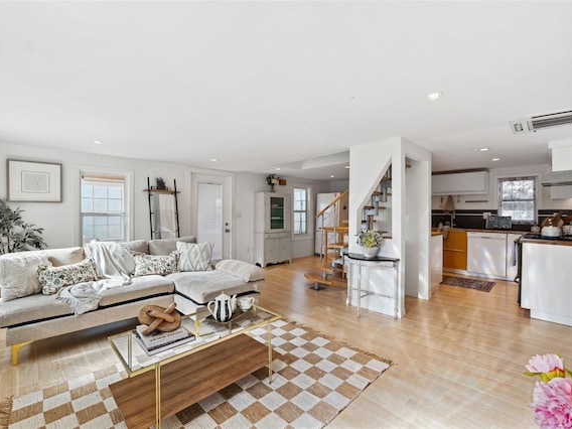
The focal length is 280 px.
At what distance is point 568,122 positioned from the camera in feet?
8.86

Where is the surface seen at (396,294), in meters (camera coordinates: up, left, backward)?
(-0.98, -1.36, -3.47)

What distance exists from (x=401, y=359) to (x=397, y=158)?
223 cm

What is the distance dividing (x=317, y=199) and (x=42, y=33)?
268 inches

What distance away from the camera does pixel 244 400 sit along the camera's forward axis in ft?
6.33

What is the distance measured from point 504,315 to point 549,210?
3.15 m

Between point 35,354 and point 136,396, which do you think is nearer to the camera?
point 136,396

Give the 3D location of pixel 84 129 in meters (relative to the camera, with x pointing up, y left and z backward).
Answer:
(0.91, 2.16, -3.05)

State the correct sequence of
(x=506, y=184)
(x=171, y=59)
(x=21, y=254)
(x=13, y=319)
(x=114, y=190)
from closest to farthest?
1. (x=171, y=59)
2. (x=13, y=319)
3. (x=21, y=254)
4. (x=114, y=190)
5. (x=506, y=184)

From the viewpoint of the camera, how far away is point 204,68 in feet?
5.84

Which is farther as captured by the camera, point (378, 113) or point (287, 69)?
point (378, 113)

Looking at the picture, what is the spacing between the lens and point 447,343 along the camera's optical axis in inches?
108

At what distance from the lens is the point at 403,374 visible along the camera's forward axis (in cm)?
223

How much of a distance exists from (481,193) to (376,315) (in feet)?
13.4

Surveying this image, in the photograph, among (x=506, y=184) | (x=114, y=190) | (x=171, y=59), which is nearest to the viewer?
(x=171, y=59)

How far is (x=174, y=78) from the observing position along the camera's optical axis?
1.90m

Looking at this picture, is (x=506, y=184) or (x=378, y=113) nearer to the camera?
(x=378, y=113)

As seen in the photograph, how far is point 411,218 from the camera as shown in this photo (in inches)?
171

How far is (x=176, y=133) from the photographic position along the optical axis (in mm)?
3248

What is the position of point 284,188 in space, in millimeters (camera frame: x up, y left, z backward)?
(673, 34, -7406)

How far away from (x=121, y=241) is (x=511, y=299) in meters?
6.09

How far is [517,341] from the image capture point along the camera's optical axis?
279 centimetres

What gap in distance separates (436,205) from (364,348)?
191 inches
